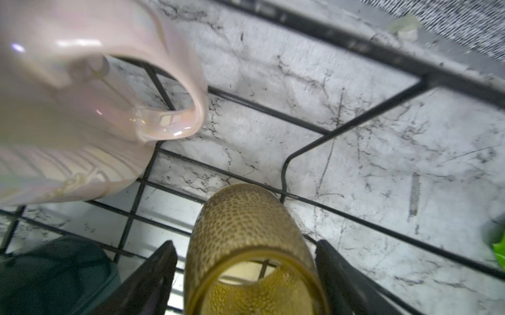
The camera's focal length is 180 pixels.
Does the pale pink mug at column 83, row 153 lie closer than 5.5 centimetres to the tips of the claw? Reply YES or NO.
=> NO
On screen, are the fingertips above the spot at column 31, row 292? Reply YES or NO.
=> YES.
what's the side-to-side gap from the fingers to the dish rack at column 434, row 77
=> 5.8 centimetres right, more or less.
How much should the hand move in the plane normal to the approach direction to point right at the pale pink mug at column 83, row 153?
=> Shift 7.5 centimetres left and 5.2 centimetres up.
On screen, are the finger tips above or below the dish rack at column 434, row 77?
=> The finger tips appear below the dish rack at column 434, row 77 in the picture.
